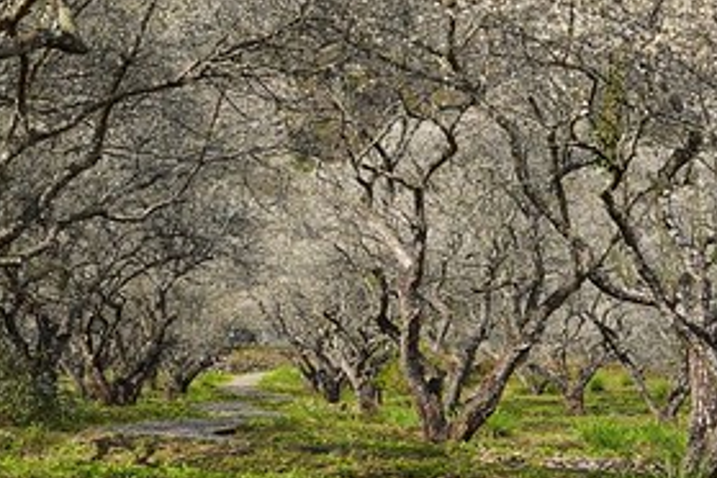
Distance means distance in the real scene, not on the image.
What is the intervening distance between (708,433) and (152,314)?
30028mm

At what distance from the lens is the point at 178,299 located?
164 feet

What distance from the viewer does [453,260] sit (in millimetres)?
40599

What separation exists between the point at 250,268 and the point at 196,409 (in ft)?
23.0

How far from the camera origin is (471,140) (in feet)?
116

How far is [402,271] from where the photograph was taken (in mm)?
24453

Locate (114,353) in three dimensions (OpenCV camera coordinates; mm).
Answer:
(-10447, 4900, 52390)

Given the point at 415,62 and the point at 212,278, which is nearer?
the point at 415,62

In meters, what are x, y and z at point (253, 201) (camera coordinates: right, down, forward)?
(-3.56, -1.25, 41.65)

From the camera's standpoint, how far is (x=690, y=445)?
55.9 feet

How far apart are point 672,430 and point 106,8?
47.9 ft

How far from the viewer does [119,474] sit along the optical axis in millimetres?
12760

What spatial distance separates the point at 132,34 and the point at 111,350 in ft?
105

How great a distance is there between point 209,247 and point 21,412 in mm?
9554

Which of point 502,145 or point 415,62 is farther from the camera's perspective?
point 502,145

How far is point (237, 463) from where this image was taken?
17823mm

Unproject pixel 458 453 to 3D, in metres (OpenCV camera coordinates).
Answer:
(1.70, 3.69, 21.59)

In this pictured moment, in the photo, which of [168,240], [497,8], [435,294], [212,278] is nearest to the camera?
[497,8]

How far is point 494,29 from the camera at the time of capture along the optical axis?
21.2 meters

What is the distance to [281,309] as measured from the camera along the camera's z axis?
54220mm

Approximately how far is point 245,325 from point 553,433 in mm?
36421

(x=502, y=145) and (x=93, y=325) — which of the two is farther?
(x=93, y=325)

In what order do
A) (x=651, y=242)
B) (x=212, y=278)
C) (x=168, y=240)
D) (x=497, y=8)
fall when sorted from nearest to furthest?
(x=497, y=8), (x=651, y=242), (x=168, y=240), (x=212, y=278)
